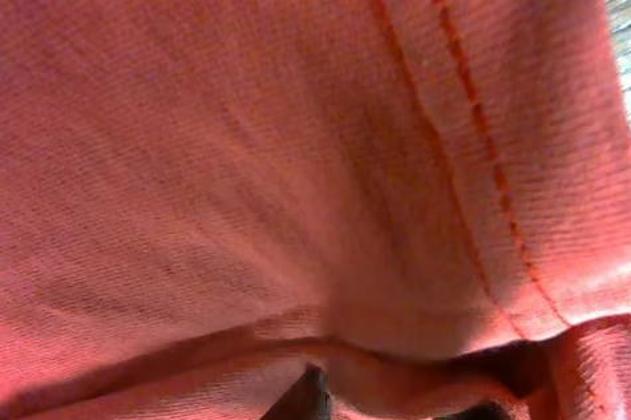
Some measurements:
1. How far to the left or right of where the gripper is pointing is the red cloth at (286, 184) (millimeters)?
left by 16 mm
2. how far is the red cloth off the gripper line vertically in the hand cam
Report lengths in millimeters.
up by 48 mm
3. How far away from the viewer does the red cloth sit (millimeters)?
75 mm
